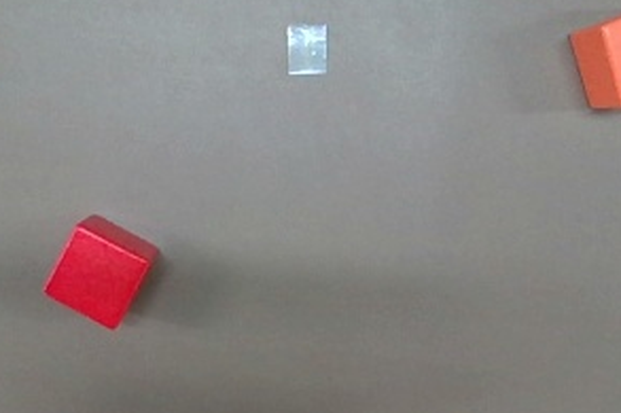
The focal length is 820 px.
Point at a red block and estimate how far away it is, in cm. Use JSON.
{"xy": [102, 265], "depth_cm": 49.6}
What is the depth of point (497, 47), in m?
0.51
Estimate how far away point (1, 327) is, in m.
0.55
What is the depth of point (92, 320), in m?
0.55
